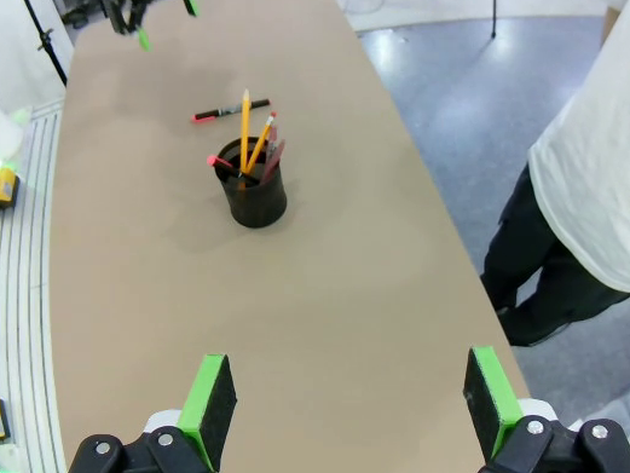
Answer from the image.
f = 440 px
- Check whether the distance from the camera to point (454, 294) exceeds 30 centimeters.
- yep
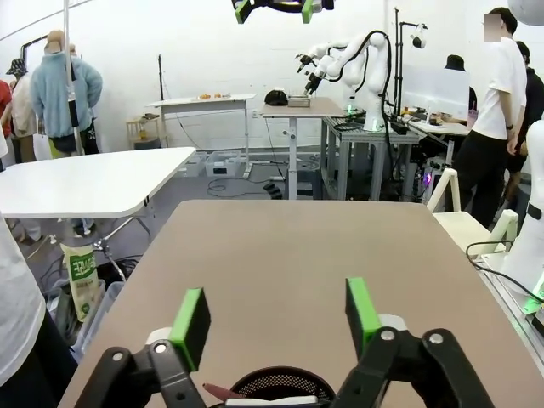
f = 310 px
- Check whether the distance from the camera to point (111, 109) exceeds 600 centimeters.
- nope
